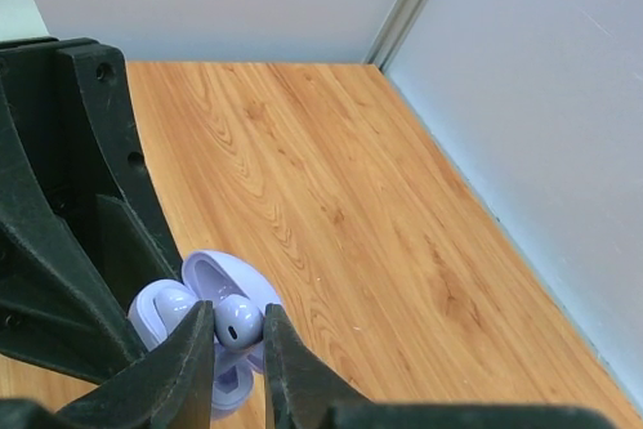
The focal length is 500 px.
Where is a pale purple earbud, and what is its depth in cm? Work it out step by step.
Position in the image: (237, 318)
Endpoints: (238, 295), (238, 349)
Apparent size = 349 - 295 = 54 px
Physical size ~ 1.5 cm
Depth = focal length * physical size / apparent size = 500 * 1.5 / 54 = 13.9 cm
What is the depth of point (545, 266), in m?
0.664
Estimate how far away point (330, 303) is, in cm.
51.8
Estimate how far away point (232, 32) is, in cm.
71.0
